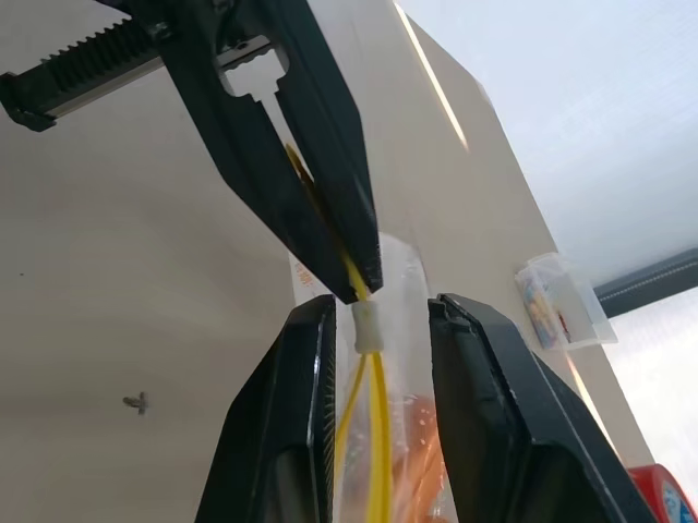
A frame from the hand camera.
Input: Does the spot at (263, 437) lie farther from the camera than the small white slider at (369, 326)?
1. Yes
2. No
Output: 2
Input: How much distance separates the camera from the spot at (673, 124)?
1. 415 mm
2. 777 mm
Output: 2
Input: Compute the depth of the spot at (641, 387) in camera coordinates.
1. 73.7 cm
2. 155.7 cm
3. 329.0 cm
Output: 1
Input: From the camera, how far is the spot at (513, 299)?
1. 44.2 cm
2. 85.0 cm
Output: 1
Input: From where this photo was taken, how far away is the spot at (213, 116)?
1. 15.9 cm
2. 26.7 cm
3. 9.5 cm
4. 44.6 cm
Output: 3
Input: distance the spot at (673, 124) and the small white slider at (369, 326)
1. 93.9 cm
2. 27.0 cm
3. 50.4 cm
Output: 1
